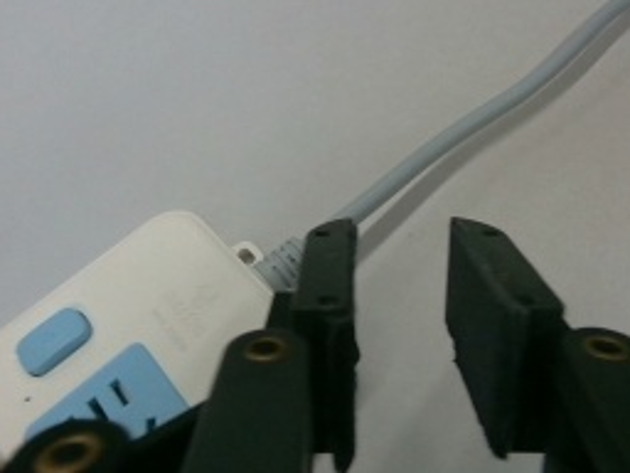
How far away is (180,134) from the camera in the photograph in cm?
22.7

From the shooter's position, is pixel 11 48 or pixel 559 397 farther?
pixel 11 48

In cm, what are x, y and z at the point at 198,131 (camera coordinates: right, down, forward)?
(-4.8, -4.3, 22.5)

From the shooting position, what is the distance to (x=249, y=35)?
0.253m

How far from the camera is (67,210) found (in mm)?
215

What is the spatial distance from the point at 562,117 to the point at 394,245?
0.276 ft

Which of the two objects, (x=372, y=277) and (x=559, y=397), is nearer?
(x=559, y=397)

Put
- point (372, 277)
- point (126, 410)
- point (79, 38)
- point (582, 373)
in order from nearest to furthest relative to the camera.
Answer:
point (582, 373), point (126, 410), point (372, 277), point (79, 38)

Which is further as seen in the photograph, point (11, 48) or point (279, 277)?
point (11, 48)

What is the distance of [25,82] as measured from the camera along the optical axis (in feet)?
0.859

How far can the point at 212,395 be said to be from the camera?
6.6 cm

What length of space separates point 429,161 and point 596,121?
2.60 inches

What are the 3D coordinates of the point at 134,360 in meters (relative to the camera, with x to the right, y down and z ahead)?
(-0.046, 0.032, 0.141)

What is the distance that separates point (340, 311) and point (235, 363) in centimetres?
1.7

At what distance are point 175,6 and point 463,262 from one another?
0.238 metres

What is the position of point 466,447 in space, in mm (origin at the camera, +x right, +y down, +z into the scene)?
(42, 58, 144)

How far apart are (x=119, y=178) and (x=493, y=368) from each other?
0.180 metres

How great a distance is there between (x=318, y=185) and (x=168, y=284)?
0.071m

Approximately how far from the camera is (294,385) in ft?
0.217

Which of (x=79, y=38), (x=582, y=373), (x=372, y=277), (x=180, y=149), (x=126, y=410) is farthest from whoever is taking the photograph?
(x=79, y=38)

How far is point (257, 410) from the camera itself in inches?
2.46

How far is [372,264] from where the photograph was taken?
0.178m

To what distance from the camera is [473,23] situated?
0.232 metres
